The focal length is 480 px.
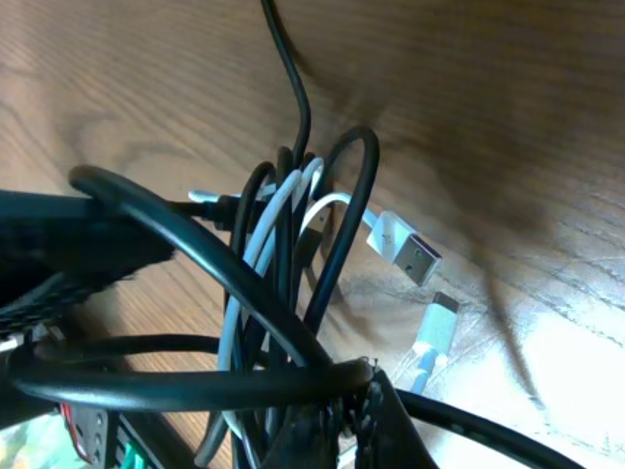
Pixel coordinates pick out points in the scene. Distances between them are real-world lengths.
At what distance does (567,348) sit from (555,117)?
0.08 m

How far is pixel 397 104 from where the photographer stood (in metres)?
0.19

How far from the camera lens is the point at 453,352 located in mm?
182

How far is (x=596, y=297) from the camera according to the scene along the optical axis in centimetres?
14.4

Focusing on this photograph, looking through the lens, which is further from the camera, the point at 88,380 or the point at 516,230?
the point at 516,230

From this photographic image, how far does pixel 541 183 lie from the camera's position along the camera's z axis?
15.2cm

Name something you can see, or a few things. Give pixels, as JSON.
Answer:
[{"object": "knot", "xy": [279, 279]}, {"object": "white cable", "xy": [278, 203]}]

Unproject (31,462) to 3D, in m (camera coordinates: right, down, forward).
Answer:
(-0.645, 0.524, 1.107)

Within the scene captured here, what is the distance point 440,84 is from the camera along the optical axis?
17.3 cm

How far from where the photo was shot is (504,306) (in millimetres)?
166

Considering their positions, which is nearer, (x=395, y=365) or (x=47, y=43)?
(x=395, y=365)

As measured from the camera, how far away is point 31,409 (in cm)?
39.2

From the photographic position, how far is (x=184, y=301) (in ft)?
1.04

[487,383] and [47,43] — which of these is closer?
[487,383]

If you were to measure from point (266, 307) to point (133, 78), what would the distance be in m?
0.28

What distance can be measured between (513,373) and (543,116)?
0.09m

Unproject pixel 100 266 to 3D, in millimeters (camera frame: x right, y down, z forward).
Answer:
(-47, 7, 107)

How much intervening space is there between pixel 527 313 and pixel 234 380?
11.5 centimetres
